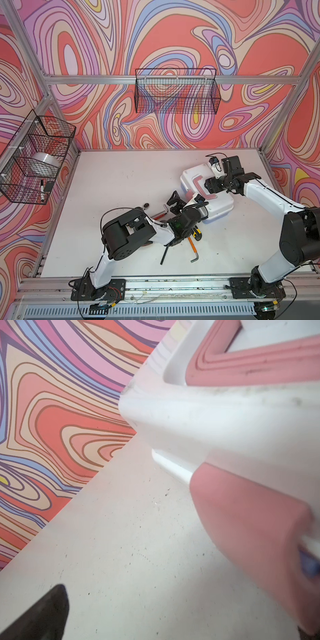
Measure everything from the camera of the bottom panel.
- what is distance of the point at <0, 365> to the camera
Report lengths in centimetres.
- Estimated at 42.7 cm.
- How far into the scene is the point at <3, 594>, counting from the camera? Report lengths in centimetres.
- The point at <3, 594> sits about 52.3 cm away.
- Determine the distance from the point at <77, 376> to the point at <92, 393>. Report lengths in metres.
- It comes to 0.039 m.
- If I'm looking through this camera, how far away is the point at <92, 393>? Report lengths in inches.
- It's roughly 18.3 in from the lens.
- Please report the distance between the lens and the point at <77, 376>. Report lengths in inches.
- Roughly 17.6 in.
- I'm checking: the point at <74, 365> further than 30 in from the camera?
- no
